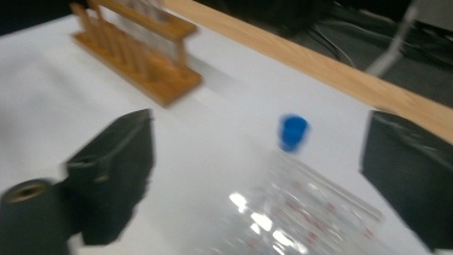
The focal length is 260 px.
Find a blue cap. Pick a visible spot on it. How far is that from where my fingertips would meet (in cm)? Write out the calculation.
Where the fingertips would meet: at (252, 129), depth ≈ 11.2 cm
Blue cap: at (292, 131), depth ≈ 14.9 cm
Forward = object depth - fingertip depth = 14.9 - 11.2 = 3.7 cm
Right of the fingertips ≈ 2.6 cm
Down from the fingertips ≈ 0.3 cm
Straight-line distance = √(forward² + right² + down²) = √(3.7² + 2.6² + 0.3²) = 4.5 cm
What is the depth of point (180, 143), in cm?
28.7
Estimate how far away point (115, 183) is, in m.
0.07
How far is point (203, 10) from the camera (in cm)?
57.4
